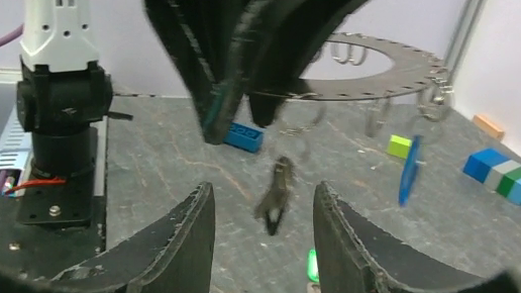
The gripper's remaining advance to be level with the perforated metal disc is 0.100 m.
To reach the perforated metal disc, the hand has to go right.
